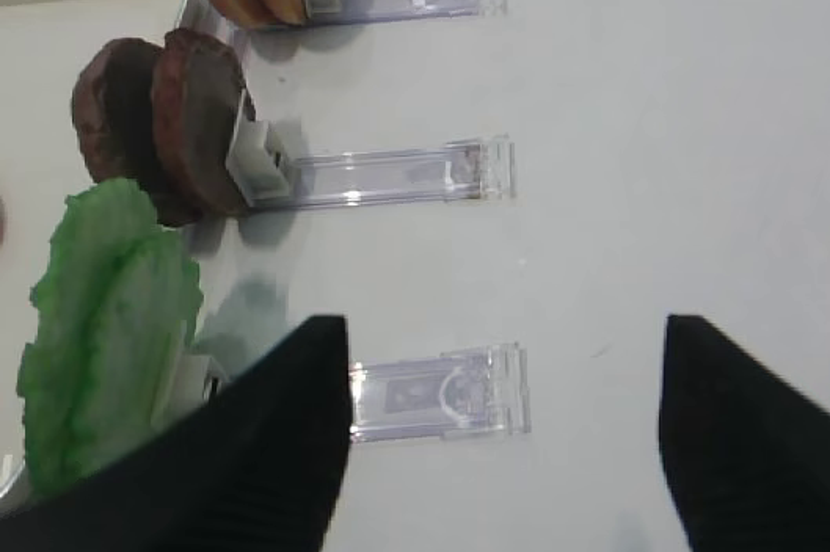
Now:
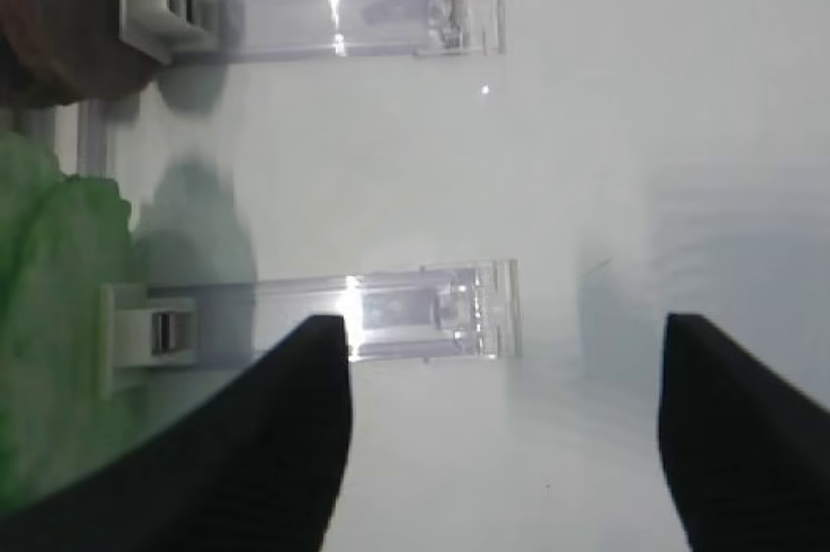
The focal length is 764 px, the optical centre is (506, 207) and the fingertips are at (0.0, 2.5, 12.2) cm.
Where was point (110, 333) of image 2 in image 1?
[173, 370]
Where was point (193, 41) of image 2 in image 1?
[274, 189]
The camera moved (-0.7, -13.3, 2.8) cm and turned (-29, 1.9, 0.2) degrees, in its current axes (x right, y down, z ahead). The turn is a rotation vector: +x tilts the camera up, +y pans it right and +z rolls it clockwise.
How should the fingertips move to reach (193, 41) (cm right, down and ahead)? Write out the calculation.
Match in image 1: (274, 189)
Lens distortion: small
Without the rotation = (274, 189) rotated by (29, -1.9, -0.2) degrees = (205, -242)
Parallax in y = -242 - 41 = -283 px
Pixels from centre = -242 - 207 = -449 px
Depth = (focal length · move down - pixels from centre · move ahead) / parallax = (764 · (-13.3) - (-449) · 2.8) / (-283) = (-10161.2 - (-1257.2)) / (-283) = -8904 / (-283) = 31.5 cm
Right of the camera ≈ -12.8 cm
Down from the camera ≈ -6.8 cm
Offset = (right, down, depth) - fingertips = (-12.8, -6.8, 31.5) - (0.0, 2.5, 12.2) = (-12.8, -9.3, 19.3) cm
Between the fingers? no
